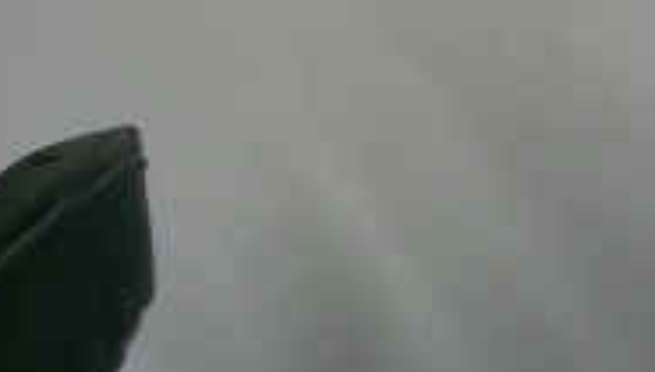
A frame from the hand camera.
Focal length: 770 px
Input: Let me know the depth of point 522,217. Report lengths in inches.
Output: 6.2 in.
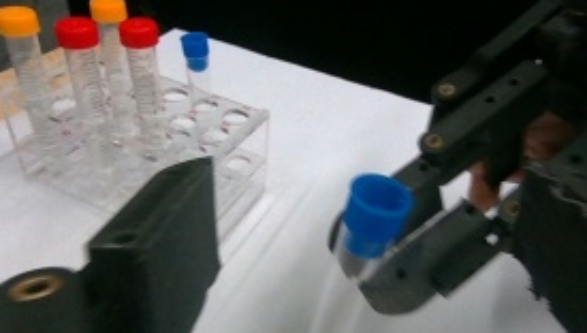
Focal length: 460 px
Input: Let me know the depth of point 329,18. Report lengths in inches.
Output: 36.1 in.
